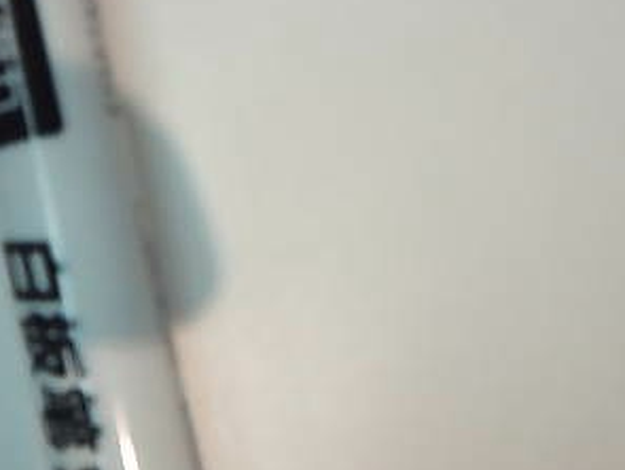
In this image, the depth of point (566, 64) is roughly 12.3 cm.
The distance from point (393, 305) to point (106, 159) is 3.8 cm.
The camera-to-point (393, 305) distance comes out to 11.3 cm.
